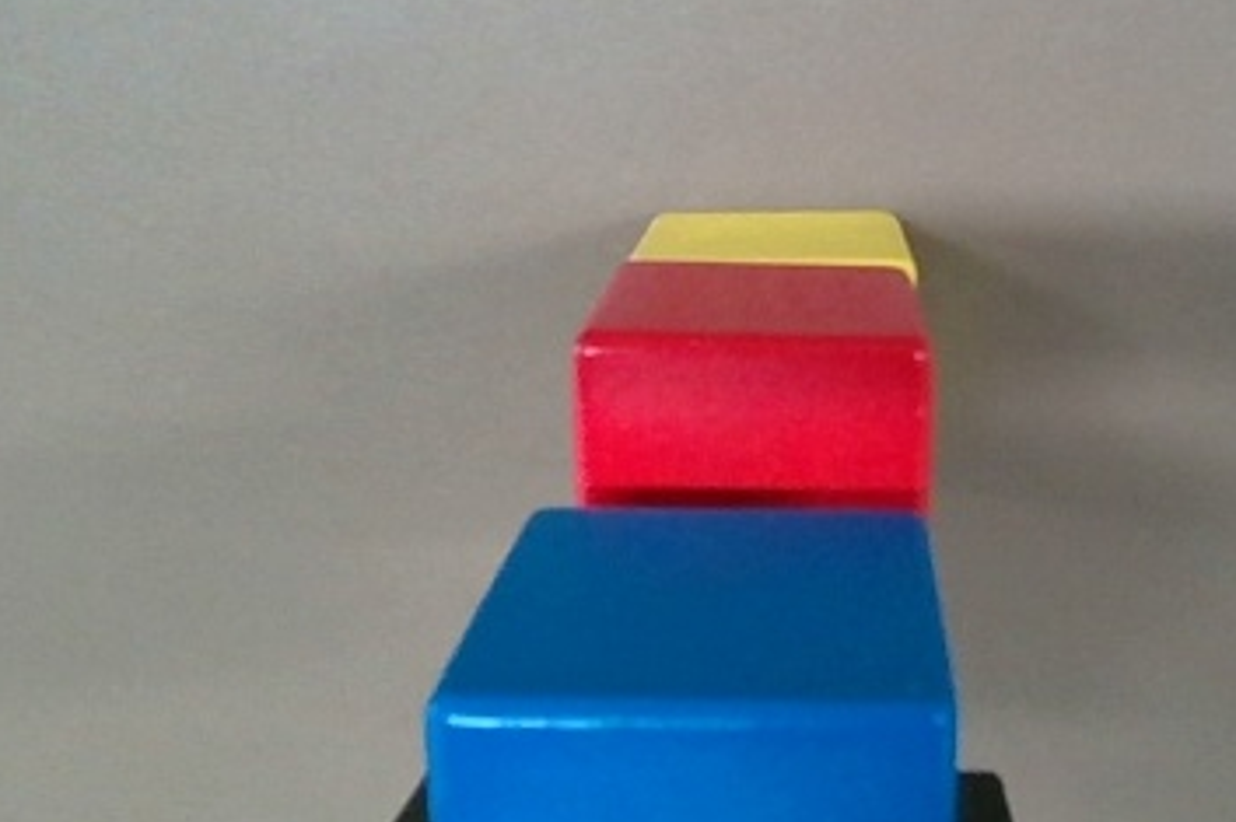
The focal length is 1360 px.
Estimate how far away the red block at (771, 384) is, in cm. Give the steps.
Actual span ≈ 4.8 cm
Endpoints: (575, 382), (932, 386)
Apparent span = √((932 - 575)² + (386 - 382)²) = 357 px
Distance = focal length · actual span / apparent span = 1360 · 4.8 / 357 = 18.3 cm
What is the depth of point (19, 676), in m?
0.30
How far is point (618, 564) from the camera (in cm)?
15.3
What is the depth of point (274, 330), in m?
0.28
